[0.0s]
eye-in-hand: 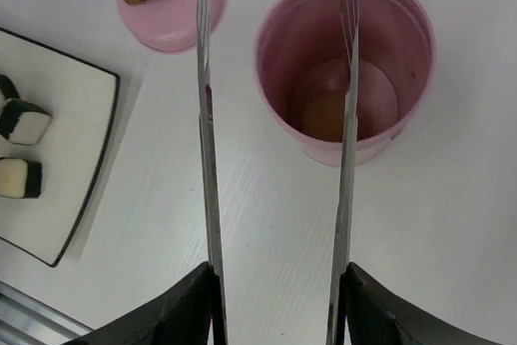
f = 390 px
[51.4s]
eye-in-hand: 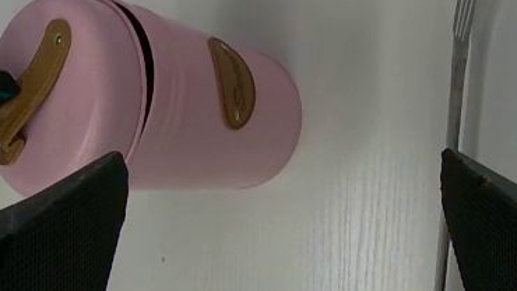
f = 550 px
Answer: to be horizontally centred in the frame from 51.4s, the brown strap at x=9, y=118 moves right.
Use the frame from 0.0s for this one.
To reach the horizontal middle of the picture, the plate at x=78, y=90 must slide right.
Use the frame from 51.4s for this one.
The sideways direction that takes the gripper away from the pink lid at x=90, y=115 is right.
